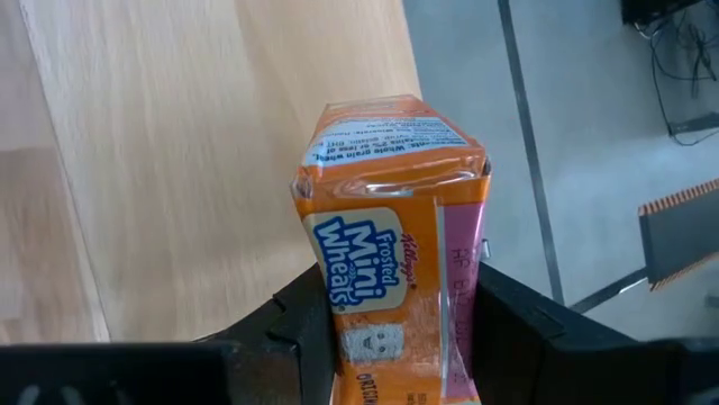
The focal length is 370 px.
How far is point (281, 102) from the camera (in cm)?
20.0
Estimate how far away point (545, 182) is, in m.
1.74
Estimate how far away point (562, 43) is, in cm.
184.1
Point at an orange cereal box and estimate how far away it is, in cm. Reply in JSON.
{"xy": [390, 185], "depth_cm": 6.8}
